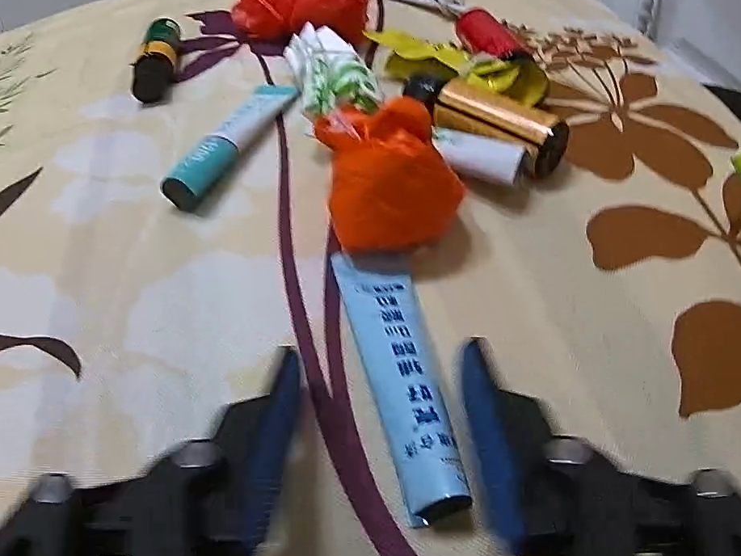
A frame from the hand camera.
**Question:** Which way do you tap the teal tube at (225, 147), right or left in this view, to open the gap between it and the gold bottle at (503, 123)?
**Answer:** Left.

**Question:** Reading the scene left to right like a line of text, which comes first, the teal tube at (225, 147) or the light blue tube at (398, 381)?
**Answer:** The teal tube.

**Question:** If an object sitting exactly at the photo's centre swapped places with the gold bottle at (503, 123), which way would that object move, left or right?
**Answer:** Right.

